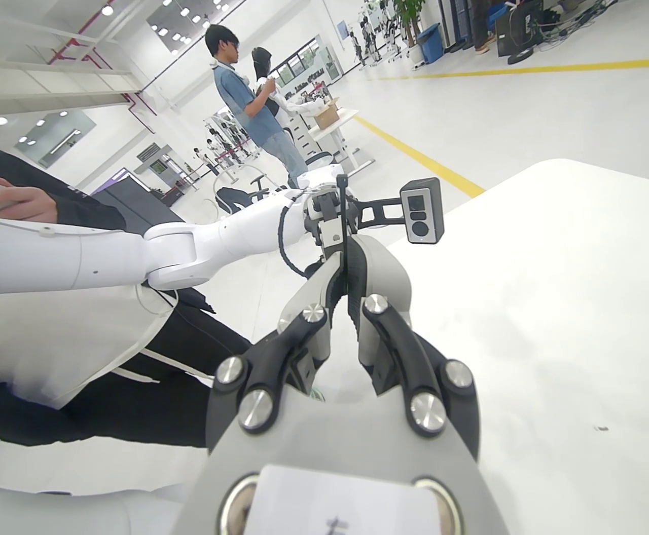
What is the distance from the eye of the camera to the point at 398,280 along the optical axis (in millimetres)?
103

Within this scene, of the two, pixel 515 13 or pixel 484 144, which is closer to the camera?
pixel 484 144

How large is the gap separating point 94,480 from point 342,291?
2.759m

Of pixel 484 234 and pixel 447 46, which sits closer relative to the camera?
pixel 484 234

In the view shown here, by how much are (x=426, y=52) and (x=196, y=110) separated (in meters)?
5.456

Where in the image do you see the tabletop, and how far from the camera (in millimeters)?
[532,303], 390 millimeters

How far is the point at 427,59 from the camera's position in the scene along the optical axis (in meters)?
4.249

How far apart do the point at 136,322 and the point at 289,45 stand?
7186 millimetres

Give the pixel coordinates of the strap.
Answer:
(344,239)

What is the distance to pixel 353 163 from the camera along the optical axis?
111.20 inches

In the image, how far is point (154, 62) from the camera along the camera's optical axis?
5.263m

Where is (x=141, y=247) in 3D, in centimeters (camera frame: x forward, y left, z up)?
(38.3, 34.4, 0.5)

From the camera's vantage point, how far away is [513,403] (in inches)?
12.49

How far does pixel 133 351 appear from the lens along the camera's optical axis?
53.7 centimetres

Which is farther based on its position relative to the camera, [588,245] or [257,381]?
[588,245]

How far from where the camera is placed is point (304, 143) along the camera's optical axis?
332.5 cm

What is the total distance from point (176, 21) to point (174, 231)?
770.6 cm

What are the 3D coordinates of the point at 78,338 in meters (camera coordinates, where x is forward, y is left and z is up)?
(0.477, 0.562, -0.186)

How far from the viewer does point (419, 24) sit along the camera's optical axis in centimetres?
425.0
